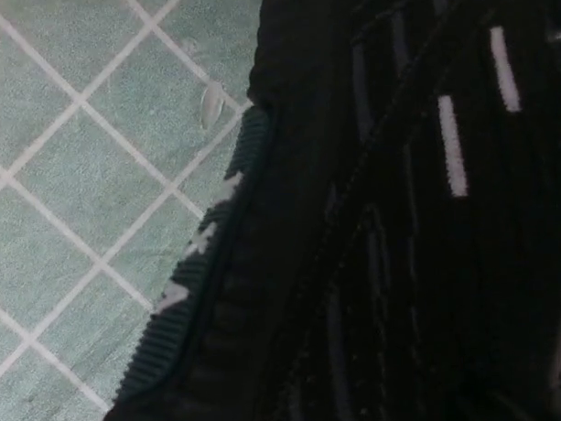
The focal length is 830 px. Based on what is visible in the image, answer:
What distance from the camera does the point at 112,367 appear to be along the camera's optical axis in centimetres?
31.1

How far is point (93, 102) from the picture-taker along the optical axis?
1.006 ft

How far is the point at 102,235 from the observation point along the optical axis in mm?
309

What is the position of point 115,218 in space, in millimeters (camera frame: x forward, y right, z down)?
(310, -62, 3)

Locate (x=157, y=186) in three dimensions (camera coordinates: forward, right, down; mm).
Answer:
(314, -47, -9)

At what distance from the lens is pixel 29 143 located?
30.0cm

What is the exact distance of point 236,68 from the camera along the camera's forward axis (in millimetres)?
322

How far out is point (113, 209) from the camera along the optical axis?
310 mm

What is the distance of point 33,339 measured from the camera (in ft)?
0.992

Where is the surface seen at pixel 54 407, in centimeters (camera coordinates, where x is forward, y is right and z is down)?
(30.5, -8.6, 7.5)

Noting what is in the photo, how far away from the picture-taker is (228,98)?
321 millimetres

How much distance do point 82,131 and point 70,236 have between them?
4.0 centimetres

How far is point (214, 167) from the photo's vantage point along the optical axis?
321 millimetres
